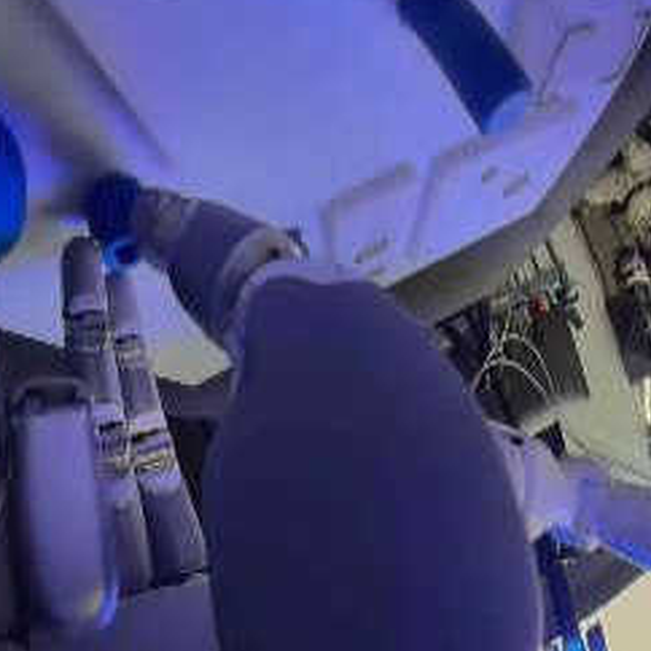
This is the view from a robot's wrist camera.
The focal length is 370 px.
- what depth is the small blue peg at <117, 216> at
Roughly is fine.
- Around 10 centimetres.
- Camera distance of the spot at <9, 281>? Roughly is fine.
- Around 11 centimetres.
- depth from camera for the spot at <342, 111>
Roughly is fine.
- Around 13 centimetres.
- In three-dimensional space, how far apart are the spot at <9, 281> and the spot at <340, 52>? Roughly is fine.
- Around 14 centimetres.
